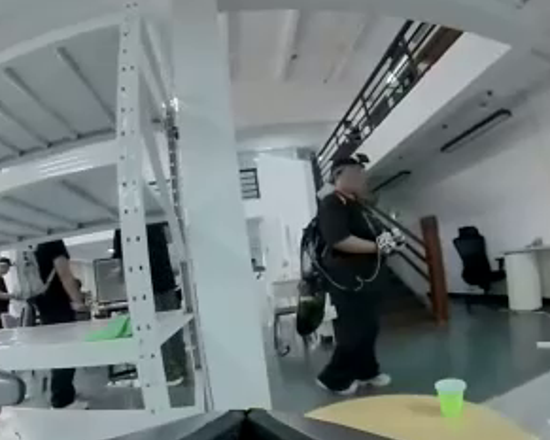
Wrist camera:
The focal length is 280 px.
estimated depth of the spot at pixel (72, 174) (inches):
22
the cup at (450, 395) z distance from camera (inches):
22
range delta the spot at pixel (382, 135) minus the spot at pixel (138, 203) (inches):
139
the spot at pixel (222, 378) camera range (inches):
36
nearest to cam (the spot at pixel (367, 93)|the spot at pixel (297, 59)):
spot at pixel (367, 93)
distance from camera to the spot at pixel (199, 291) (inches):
38
